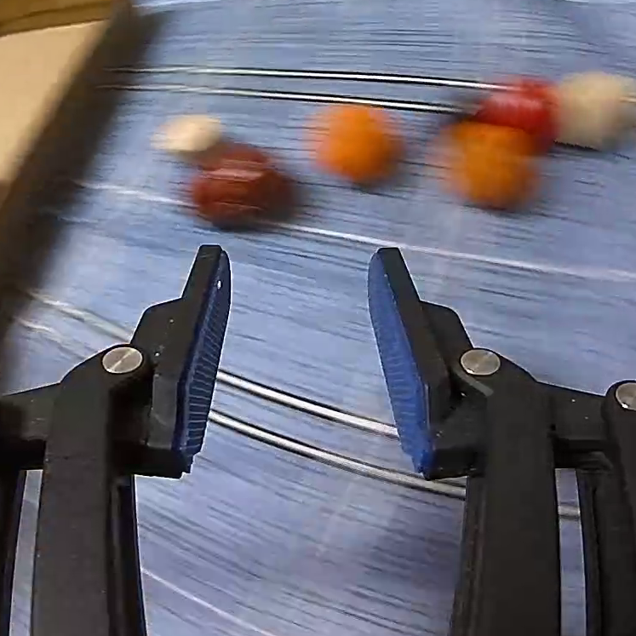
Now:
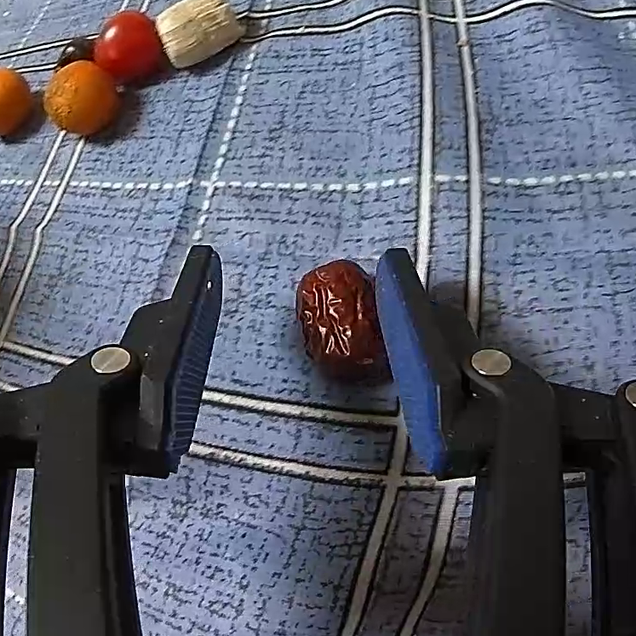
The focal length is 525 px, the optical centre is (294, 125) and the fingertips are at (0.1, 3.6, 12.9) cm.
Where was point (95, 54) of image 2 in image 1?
[500, 115]
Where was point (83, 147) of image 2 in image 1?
[480, 216]
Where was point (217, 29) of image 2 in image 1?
[622, 115]
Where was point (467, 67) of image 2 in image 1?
out of view
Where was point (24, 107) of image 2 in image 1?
[383, 155]
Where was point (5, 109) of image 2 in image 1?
[377, 158]
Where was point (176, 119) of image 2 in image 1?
[582, 202]
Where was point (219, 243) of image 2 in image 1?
out of view
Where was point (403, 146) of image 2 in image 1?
out of view
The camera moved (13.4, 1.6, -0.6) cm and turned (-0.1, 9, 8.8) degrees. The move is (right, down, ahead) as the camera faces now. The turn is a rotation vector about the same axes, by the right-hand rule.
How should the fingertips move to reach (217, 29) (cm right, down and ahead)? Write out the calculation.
In image 1: (622, 115)
Lens distortion: too large to triangulate
Depth by eye ≈ 20.7 cm
Right of the camera = (x - centre x) · depth / focal length = (217 - 294) · 20.7 / 525 = -3.0 cm
Down from the camera = (y - centre y) · depth / focal length = (29 - 125) · 20.7 / 525 = -3.8 cm
From the fingertips = (right, down, depth) - fingertips = (-3.0, -3.8, 20.7) - (0.1, 3.6, 12.9) = (-3.1, -7.4, 7.8) cm
Between the fingers? no
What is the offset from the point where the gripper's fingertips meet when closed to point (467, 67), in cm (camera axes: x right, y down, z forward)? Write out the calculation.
In image 1: out of view, so can't triangulate
Depth by eye ≈ 17.4 cm
Right of the camera ≈ 6.0 cm
Down from the camera ≈ -2.0 cm
From the fingertips = (right, down, depth) - fingertips = (6.0, -2.0, 17.4) - (0.1, 3.6, 12.9) = (5.9, -5.6, 4.5) cm
Between the fingers? no
